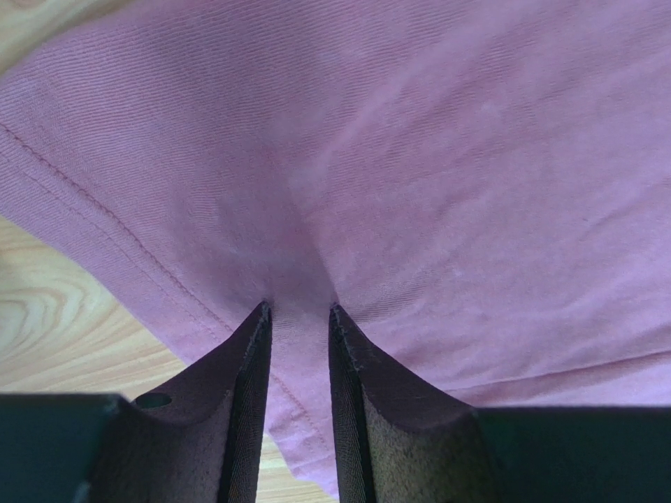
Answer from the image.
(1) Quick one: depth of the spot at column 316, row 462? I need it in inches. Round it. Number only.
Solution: 8
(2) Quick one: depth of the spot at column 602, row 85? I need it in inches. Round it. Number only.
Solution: 4
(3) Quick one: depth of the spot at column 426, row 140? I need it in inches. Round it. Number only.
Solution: 4
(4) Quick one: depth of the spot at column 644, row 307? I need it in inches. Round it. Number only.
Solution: 6
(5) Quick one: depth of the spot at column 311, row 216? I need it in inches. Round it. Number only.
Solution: 5
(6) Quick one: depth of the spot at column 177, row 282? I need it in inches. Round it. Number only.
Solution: 6
